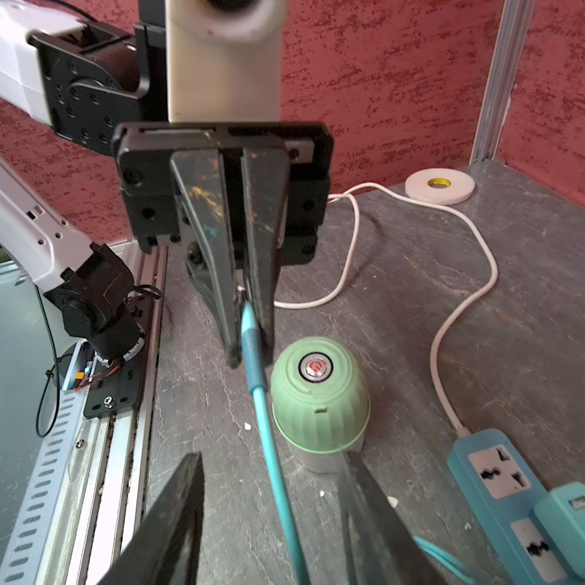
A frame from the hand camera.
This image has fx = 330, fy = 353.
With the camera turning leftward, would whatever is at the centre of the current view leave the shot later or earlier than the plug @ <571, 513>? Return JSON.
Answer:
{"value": "later"}
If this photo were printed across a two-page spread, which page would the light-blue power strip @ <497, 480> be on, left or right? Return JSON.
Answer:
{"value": "right"}
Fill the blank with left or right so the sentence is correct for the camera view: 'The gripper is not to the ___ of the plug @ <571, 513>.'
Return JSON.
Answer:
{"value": "right"}
